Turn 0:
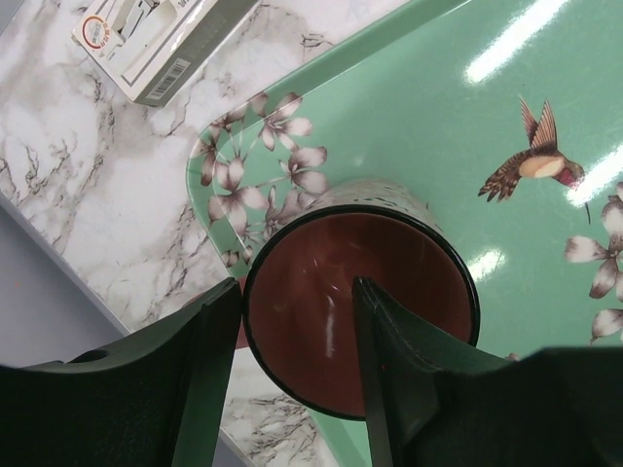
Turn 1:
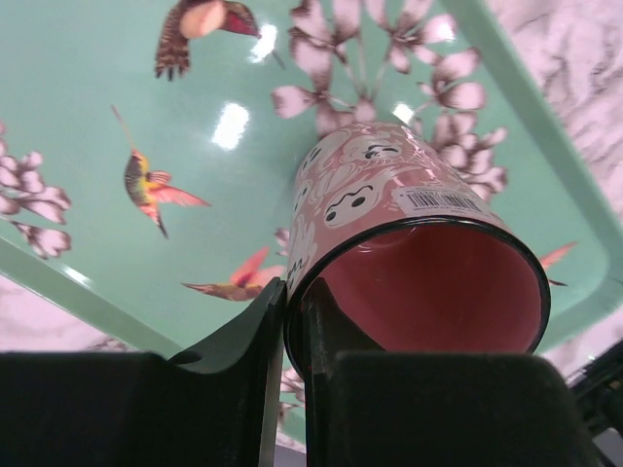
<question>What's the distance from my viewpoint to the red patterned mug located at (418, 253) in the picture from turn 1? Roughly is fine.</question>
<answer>208 millimeters</answer>
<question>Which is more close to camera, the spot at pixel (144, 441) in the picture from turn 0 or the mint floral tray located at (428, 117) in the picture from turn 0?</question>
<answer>the spot at pixel (144, 441) in the picture from turn 0</answer>
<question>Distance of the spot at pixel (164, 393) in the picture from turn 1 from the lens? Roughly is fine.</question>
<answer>39 millimeters</answer>
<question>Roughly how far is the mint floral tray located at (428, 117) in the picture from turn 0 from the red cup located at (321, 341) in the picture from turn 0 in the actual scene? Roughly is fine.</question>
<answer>149 millimeters</answer>
